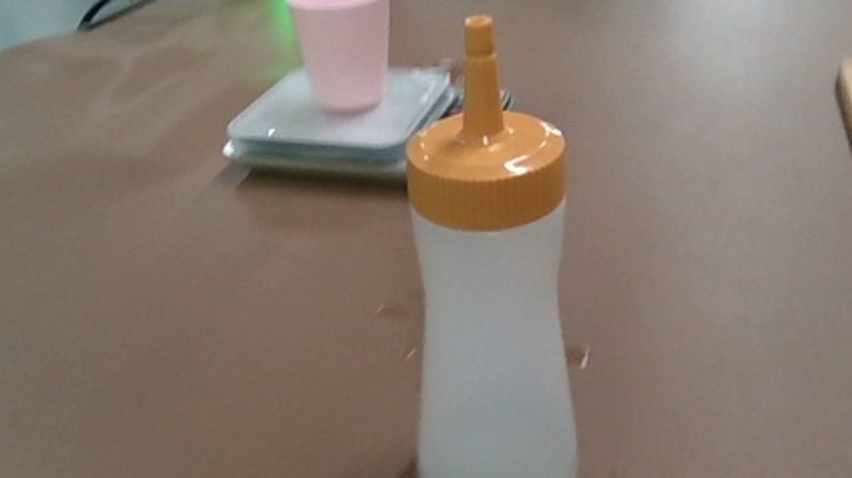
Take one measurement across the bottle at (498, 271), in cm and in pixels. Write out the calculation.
Actual size ≈ 4.8 cm
Edges: (423, 274), (558, 269)
Apparent size = √((558 − 423)² + (274 − 269)²) = 135 px
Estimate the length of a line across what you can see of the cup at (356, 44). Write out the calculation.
Actual size ≈ 6.5 cm
Edges: (299, 44), (388, 44)
Apparent size = 388 − 299 = 89 px
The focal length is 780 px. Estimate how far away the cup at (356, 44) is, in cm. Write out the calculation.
Distance = focal length × actual size / apparent size = 780 × 6.5 / 89 = 57.0 cm
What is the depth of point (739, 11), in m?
0.841
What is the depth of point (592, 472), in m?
0.345
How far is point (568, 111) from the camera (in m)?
0.659
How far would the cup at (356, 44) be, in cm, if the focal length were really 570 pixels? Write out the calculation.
Distance = focal length × actual size / apparent size = 570 × 6.5 / 89 = 41.6 cm
